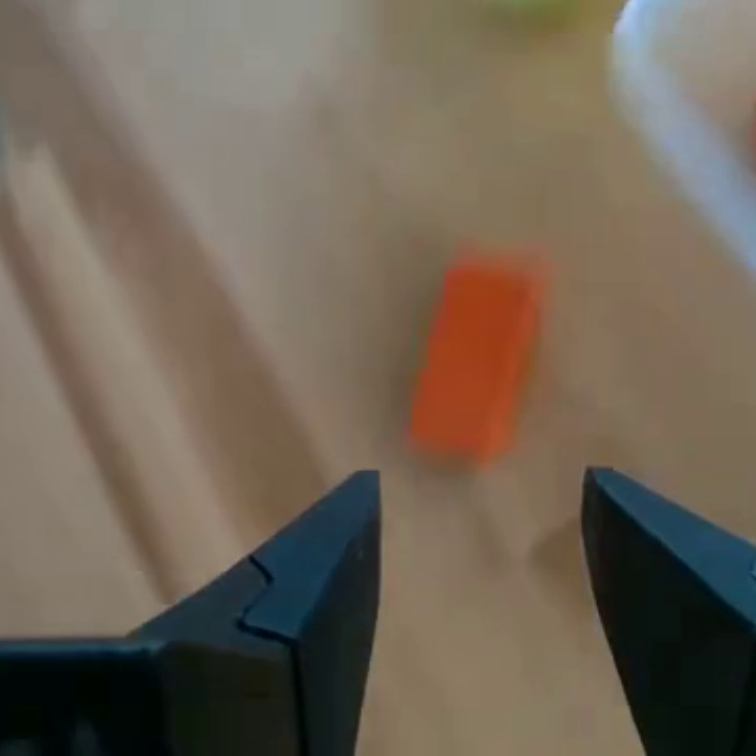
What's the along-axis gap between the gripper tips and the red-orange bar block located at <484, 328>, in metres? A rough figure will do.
0.11

